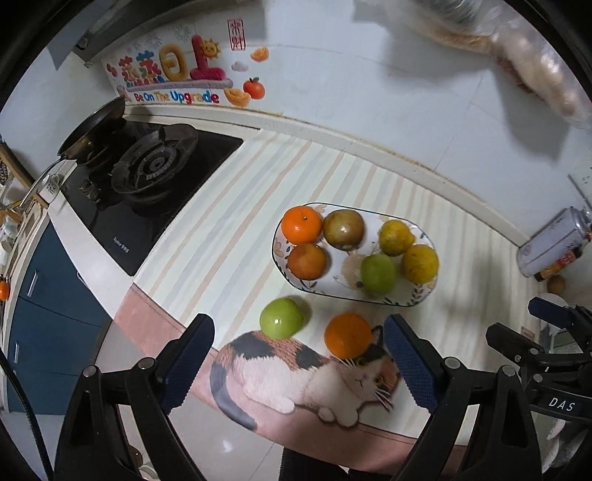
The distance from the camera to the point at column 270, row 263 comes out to thirty-six centimetres.
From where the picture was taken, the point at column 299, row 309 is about twenty-nine centimetres away.
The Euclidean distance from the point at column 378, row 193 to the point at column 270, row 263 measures twenty-six centimetres.
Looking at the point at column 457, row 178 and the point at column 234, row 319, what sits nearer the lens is the point at column 234, row 319.
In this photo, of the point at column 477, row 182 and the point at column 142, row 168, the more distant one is the point at column 142, row 168.
